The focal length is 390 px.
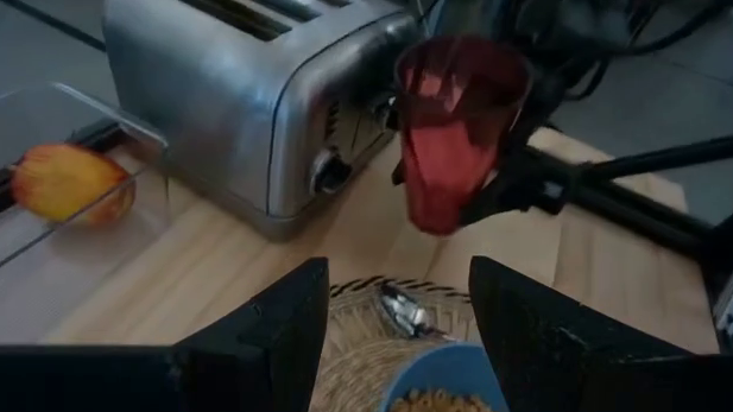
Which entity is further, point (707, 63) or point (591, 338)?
point (707, 63)

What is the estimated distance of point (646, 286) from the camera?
47.7 cm

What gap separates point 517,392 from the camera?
0.080 m

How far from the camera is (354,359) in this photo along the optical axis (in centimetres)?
33.3

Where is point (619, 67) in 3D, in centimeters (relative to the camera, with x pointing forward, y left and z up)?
(337.9, -225.3, 123.7)

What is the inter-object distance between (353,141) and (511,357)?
0.364 m

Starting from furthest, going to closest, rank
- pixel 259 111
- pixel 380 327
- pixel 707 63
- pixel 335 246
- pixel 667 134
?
pixel 707 63 > pixel 667 134 > pixel 335 246 > pixel 380 327 > pixel 259 111

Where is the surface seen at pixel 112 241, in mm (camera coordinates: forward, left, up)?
(366, 242, -34)

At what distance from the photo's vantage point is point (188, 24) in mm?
327

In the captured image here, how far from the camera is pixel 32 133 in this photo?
385 millimetres

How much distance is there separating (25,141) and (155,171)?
11.7 cm

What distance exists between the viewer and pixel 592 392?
5.8 centimetres

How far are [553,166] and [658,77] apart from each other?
13.420 ft

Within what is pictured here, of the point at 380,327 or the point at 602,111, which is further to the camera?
the point at 602,111

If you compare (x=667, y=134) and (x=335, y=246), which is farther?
(x=667, y=134)

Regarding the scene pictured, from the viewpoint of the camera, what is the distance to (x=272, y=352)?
60mm

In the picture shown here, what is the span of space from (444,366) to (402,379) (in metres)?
0.043

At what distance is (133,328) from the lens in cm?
31.7

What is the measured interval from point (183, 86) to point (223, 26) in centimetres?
6.6

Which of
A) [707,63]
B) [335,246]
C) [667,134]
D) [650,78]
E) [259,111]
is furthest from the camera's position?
[707,63]

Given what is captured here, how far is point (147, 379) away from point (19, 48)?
2.788 meters

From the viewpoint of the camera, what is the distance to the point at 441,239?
461 mm

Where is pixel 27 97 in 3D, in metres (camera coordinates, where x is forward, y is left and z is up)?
(0.354, 0.311, 0.099)
